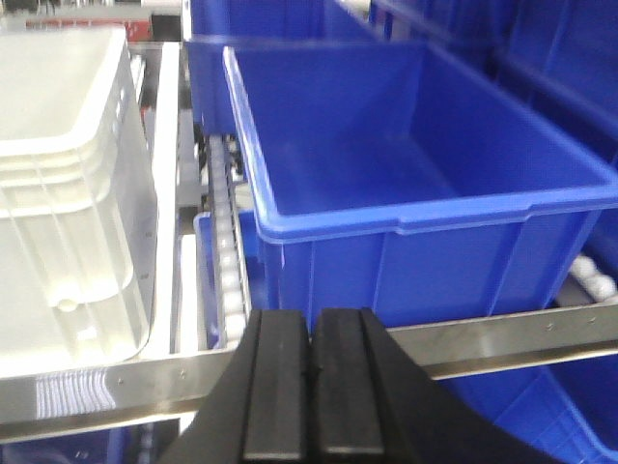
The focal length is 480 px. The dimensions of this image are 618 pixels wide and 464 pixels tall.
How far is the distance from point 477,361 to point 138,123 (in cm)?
48.2

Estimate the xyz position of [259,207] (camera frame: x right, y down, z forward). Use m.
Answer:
(-0.041, -0.008, 0.405)

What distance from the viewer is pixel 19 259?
1.176 feet

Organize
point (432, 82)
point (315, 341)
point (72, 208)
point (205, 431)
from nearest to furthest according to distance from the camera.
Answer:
point (205, 431) < point (315, 341) < point (72, 208) < point (432, 82)

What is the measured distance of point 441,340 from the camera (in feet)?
1.713

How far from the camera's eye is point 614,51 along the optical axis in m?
0.615

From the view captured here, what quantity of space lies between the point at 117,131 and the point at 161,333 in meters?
0.202

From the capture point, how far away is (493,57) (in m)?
0.850

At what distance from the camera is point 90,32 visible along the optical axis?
0.547 m

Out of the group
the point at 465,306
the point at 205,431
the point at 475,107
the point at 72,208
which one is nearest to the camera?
the point at 205,431

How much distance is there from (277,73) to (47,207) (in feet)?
1.714

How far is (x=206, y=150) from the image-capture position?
83.9cm

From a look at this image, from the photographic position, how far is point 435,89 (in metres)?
0.784

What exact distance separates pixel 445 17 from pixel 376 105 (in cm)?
20.3

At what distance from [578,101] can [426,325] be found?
15.75 inches

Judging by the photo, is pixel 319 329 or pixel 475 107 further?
pixel 475 107

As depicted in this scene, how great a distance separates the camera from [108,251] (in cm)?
37.8

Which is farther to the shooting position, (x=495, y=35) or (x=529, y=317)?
(x=495, y=35)

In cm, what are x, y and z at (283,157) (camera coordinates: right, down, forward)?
(-4.2, -10.4, 82.6)

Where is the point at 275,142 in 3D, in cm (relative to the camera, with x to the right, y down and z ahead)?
(-5.7, -13.3, 85.5)

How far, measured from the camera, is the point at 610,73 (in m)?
0.624

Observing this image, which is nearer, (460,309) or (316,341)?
(316,341)

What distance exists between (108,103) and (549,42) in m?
0.646
